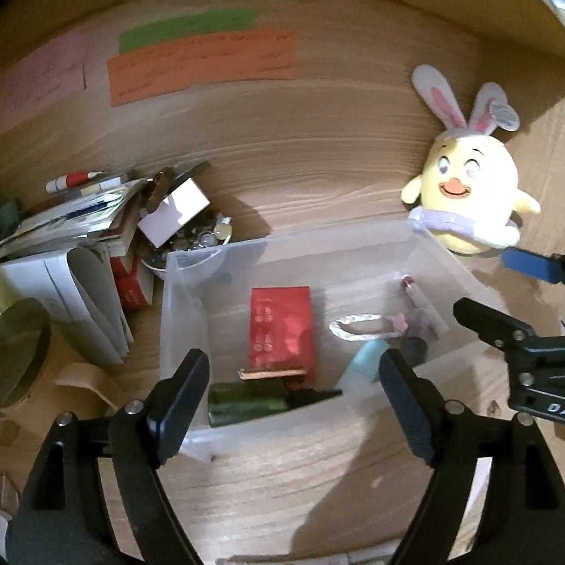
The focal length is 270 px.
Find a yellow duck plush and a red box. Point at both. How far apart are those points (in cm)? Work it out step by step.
Yellow duck plush: at (466, 184), depth ≈ 27.4 cm
Red box: at (281, 312), depth ≈ 23.6 cm
Gap across the image ≈ 27.4 cm
Depth gap = 27.4 - 23.6 = 3.8 cm
Total distance = √(gap across the image² + depth gap²) = √(27.4² + 3.8²) = 27.7 cm
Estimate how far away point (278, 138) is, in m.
0.292
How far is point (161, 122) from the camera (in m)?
0.232
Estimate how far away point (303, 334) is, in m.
0.227
